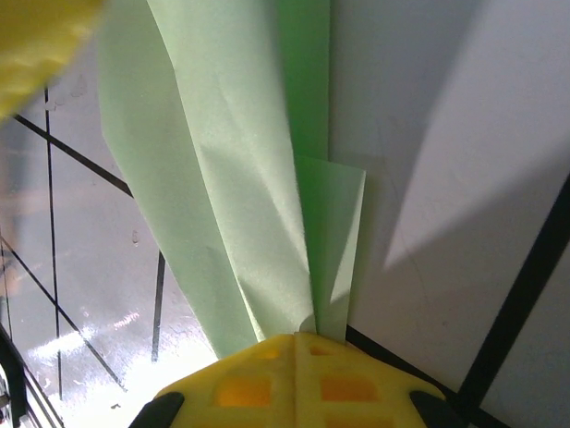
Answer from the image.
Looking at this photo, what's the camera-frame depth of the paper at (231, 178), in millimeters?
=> 94 millimeters.
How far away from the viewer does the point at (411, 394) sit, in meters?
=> 0.062 meters.
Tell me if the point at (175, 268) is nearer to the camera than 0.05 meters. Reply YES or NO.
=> NO.
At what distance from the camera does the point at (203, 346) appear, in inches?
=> 4.9 inches.
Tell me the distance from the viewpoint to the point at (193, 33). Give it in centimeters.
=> 9.1 centimeters.
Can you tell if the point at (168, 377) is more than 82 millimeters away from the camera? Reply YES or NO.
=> YES.
